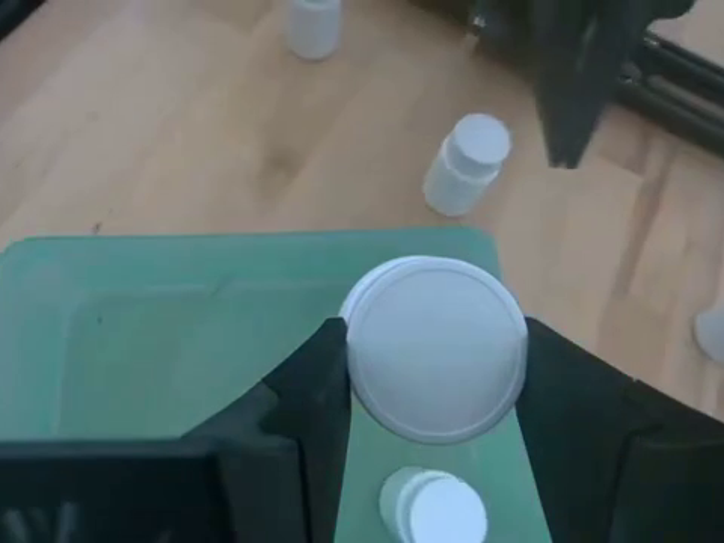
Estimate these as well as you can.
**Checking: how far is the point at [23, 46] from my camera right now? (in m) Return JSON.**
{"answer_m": 0.353}

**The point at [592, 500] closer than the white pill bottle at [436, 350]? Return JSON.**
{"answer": true}

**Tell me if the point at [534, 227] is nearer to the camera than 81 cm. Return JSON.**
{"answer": true}

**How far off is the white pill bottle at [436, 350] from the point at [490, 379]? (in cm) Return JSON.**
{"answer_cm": 1.2}

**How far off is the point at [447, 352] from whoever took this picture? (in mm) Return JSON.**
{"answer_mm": 97}

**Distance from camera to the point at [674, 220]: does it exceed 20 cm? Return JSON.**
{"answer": true}

